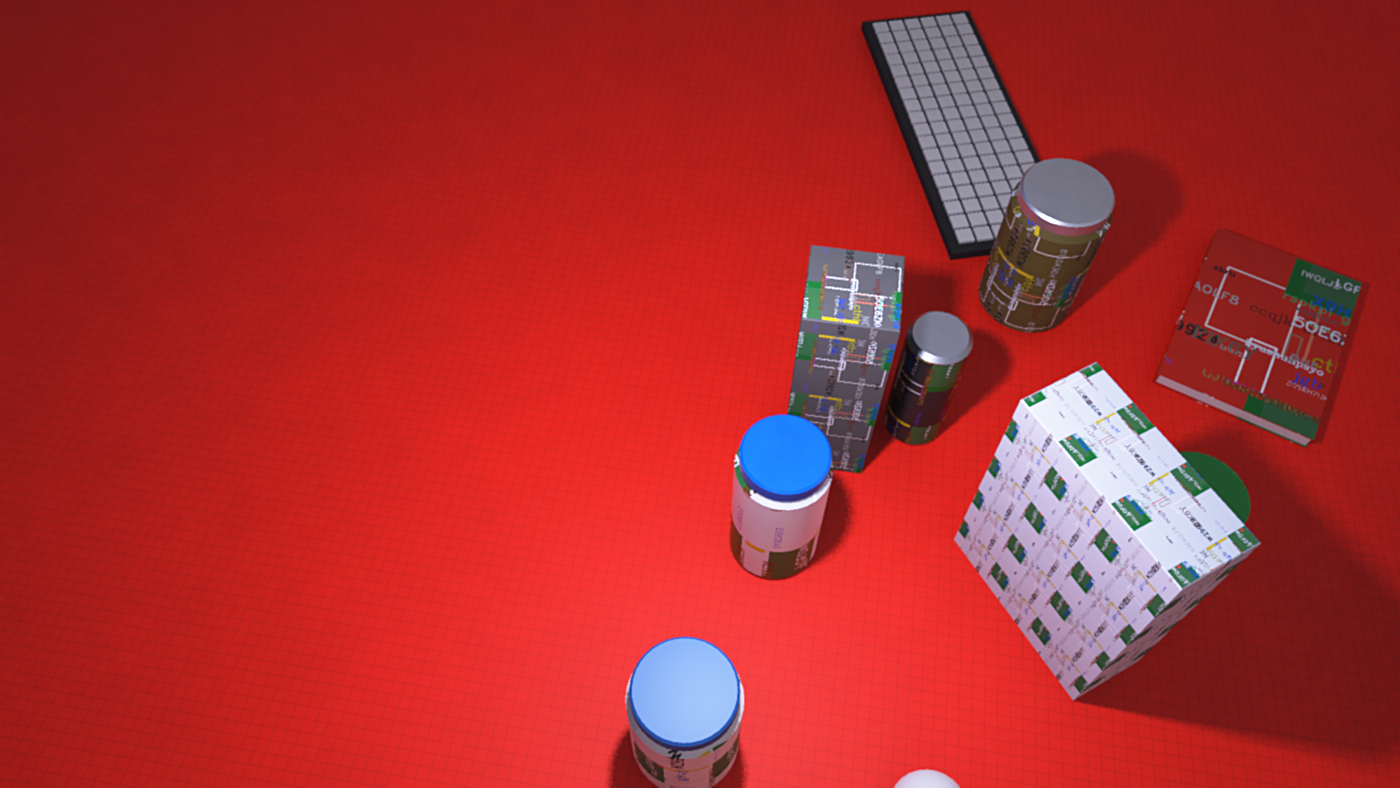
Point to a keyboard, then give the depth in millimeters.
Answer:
(953,123), 1159 millimeters

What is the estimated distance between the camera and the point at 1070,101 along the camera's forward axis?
1204 mm

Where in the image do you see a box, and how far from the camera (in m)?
[1096,530], 0.707 m

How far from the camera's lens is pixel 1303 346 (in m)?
1.003

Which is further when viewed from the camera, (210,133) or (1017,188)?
(210,133)

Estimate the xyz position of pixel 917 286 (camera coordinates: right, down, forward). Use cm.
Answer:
(21.4, -10.6, 105.8)

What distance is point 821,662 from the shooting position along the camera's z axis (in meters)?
0.850

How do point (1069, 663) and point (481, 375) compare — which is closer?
point (1069, 663)

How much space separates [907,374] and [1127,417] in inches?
8.01

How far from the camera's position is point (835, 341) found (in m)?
0.787

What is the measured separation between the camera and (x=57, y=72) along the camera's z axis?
1216 millimetres

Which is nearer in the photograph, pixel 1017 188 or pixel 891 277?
pixel 891 277

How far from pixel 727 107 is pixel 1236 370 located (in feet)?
1.928

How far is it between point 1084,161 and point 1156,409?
0.315 meters

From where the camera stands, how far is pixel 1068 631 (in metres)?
0.796

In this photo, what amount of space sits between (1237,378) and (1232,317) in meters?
0.071

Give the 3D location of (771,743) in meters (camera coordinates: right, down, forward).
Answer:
(0.054, 0.265, 0.815)

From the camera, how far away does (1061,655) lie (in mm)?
821

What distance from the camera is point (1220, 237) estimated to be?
107.6cm
